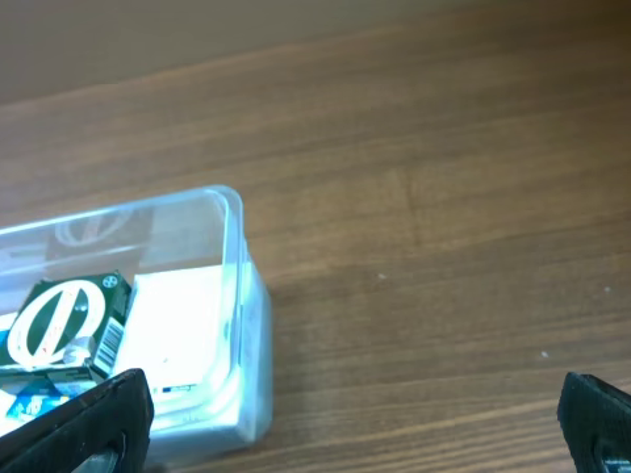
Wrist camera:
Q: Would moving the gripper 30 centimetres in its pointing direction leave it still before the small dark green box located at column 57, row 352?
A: no
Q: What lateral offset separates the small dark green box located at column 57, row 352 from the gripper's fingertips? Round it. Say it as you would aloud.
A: eighteen centimetres to the left
